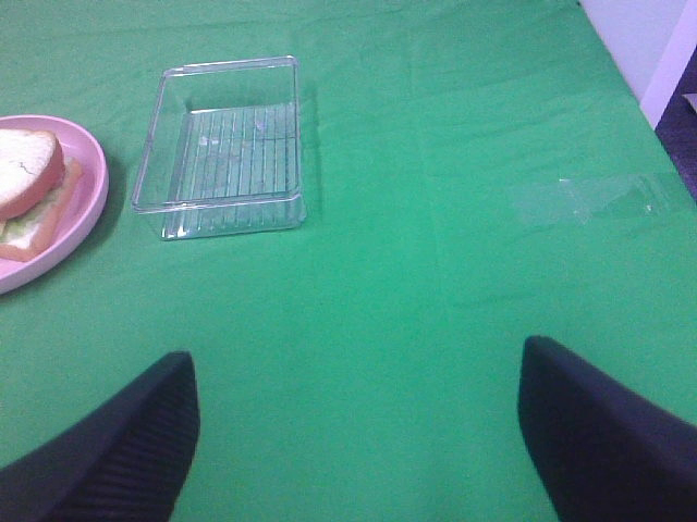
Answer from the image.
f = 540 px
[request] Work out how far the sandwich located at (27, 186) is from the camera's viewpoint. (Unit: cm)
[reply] 43.4
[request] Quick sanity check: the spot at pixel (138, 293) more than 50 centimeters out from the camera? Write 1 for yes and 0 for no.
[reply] 0
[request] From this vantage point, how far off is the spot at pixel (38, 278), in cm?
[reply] 42.8
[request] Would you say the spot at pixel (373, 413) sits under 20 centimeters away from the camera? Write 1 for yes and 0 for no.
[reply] 0
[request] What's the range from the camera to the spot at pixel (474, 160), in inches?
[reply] 19.8
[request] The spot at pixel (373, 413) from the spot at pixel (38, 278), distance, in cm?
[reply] 28.0
